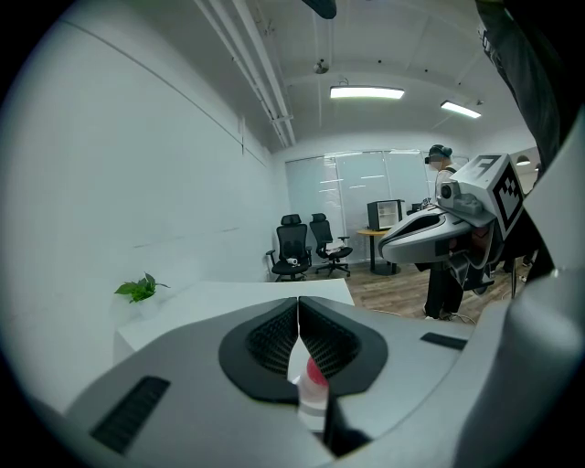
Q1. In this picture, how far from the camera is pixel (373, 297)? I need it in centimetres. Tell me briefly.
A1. I'd say 154 centimetres.

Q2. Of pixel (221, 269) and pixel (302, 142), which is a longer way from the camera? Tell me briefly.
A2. It's pixel (302, 142).

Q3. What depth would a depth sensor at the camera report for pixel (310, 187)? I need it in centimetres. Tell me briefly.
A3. It's roughly 284 centimetres from the lens.

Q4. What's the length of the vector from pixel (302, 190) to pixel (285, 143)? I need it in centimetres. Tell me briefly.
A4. 107 centimetres or so.

